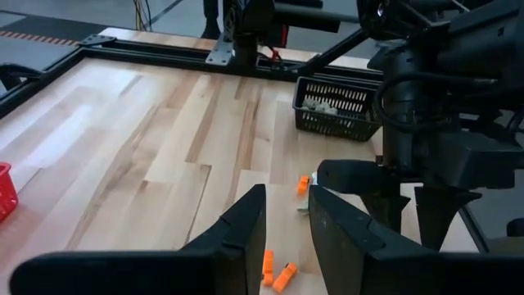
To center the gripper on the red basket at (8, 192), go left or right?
Left

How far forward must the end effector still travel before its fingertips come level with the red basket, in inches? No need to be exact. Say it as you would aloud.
Seven inches

